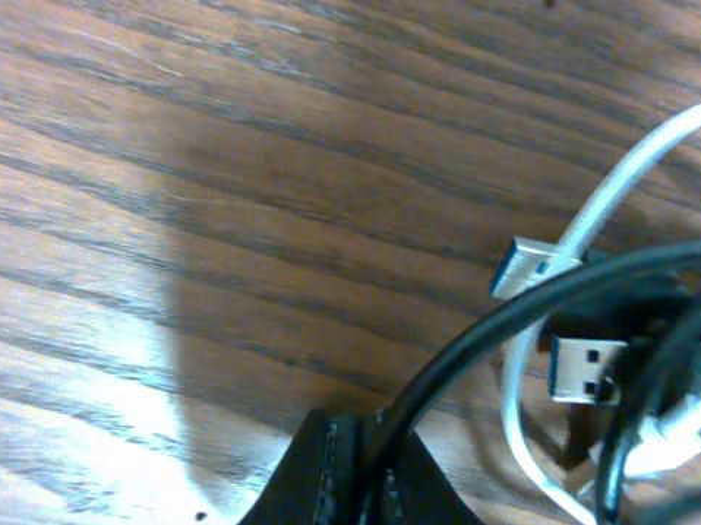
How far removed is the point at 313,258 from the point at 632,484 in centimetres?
8.5

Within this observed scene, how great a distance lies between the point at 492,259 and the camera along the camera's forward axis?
9.2 cm

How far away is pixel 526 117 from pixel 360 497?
0.074 meters

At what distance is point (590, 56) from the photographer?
0.086m

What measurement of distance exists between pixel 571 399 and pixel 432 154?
56mm

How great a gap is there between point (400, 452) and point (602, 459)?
5.0 centimetres

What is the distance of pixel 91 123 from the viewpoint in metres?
0.084

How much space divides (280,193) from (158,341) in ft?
0.121

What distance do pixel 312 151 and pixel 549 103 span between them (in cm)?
4.5

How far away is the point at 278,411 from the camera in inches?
3.76

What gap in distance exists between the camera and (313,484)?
0.061 metres

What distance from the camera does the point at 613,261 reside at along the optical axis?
0.279 feet

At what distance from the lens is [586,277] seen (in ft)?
0.275

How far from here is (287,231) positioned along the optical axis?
8.9 cm

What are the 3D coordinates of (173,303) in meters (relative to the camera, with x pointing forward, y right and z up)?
(0.090, -0.034, -0.008)

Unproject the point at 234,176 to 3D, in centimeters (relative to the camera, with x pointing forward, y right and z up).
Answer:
(8.7, -2.1, 1.6)

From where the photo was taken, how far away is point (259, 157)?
0.086 metres

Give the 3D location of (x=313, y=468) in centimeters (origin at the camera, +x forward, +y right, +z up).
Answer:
(6.6, -0.5, -2.9)
